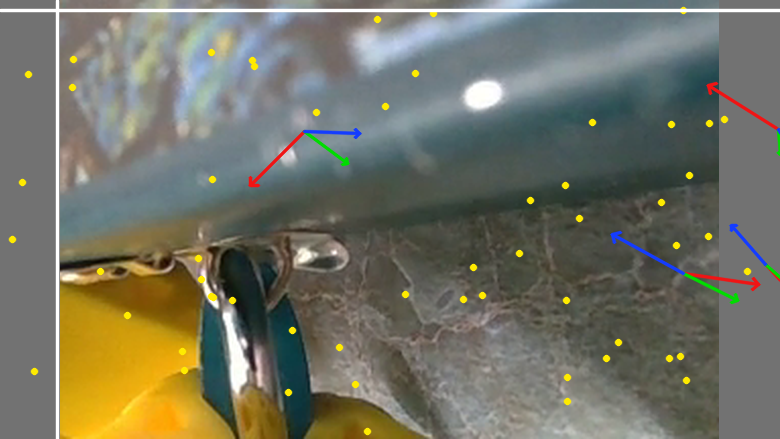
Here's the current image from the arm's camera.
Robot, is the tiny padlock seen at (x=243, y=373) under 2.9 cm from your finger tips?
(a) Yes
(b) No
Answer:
a
